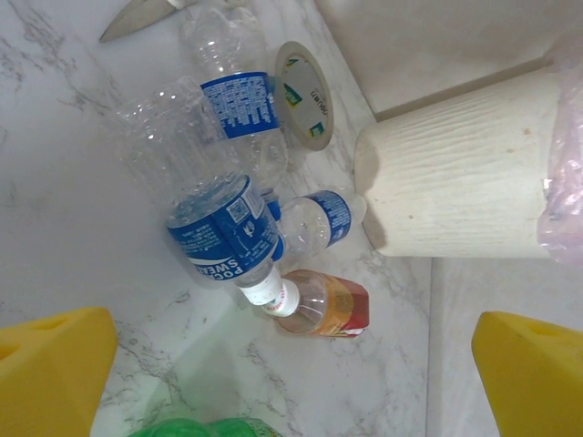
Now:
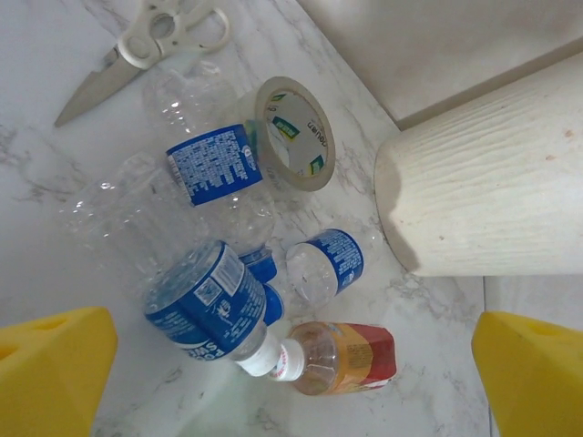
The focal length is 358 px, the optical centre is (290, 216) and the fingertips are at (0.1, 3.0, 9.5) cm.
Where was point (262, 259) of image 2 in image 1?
[270, 201]
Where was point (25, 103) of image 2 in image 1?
[75, 13]
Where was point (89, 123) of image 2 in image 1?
[128, 47]
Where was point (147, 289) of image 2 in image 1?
[185, 200]
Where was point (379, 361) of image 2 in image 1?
[357, 311]
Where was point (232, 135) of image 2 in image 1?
[262, 80]
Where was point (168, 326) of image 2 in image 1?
[196, 240]
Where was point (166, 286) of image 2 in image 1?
[202, 199]
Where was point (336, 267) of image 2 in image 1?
[330, 220]
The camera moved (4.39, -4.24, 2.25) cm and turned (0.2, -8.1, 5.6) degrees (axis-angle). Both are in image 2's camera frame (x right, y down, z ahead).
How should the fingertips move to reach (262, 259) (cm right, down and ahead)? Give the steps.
In image 1: (270, 201)
Lens distortion: small
Corrected for the turn = (270, 201) rotated by (-0.2, 8.1, -5.6) degrees = (319, 202)
Parallax in x = 319 − 262 = 57 px
Pixels from centre = 319 − 290 = 29 px
Depth = (focal length × move right − pixels from centre × move ahead) / parallax = (358 × 4.39 − 29 × 2.25) / 57 = (1571.62 − 65.25) / 57 = 1506.37 / 57 = 26.4 cm
Right of the camera = (x − centre x) × depth / focal length = (262 − 290) × 26.4 / 358 = -2.1 cm
Down from the camera = (y − centre y) × depth / focal length = (259 − 216) × 26.4 / 358 = 3.2 cm
Offset = (right, down, depth) − fingertips = (-2.1, 3.2, 26.4) − (0.1, 3.0, 9.5) = (-2.2, 0.2, 16.9) cm
Between the fingers? no
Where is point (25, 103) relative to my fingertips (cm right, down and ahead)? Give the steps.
In image 1: (75, 13)
Lens distortion: small
Corrected for the turn = (75, 13) rotated by (-0.2, 8.1, -5.6) degrees = (122, 47)
Parallax in x = 122 − 25 = 97 px
Pixels from centre = 122 − 290 = -168 px
Depth = (focal length × move right − pixels from centre × move ahead) / parallax = (358 × 4.39 − (-168) × 2.25) / 97 = (1571.62 − (-378)) / 97 = 1949.62 / 97 = 20.1 cm
Right of the camera ≈ -15.1 cm
Down from the camera ≈ -6.5 cm
Offset = (right, down, depth) − fingertips = (-15.1, -6.5, 20.1) − (0.1, 3.0, 9.5) = (-15.2, -9.5, 10.6) cm
Between the fingers? no
